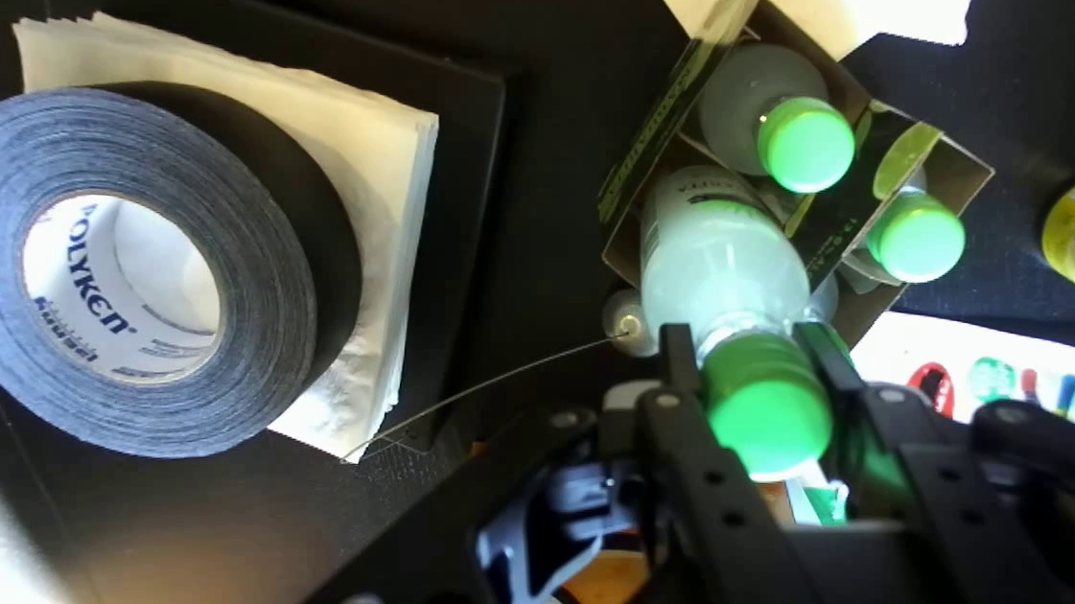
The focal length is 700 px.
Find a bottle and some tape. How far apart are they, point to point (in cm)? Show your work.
Bottle: pixel (743, 102), depth ~ 24.6 cm
Tape: pixel (155, 375), depth ~ 29.6 cm
Offset in the image plane ~ 25.9 cm
Depth offset = 29.6 - 24.6 = 5.0 cm
Total distance = sqrt(offset in the image plane**2 + depth offset**2) = sqrt(25.9**2 + 5.0**2) = 26.4 cm
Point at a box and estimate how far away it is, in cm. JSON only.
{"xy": [829, 217], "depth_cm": 24.8}
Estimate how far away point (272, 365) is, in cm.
29.0
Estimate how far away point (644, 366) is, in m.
0.426
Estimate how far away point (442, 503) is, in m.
0.099
